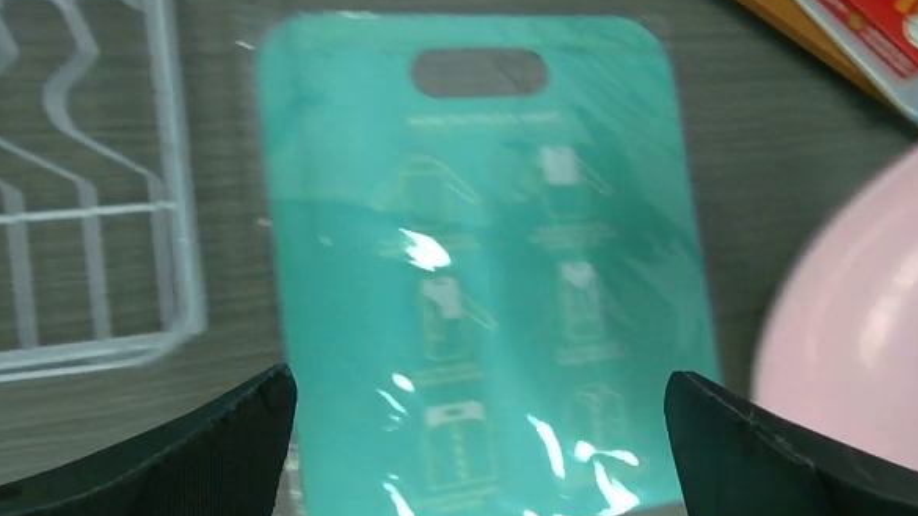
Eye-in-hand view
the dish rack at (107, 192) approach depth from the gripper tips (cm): 16.1
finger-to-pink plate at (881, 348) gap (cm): 17.5
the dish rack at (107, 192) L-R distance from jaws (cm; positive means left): +19.3
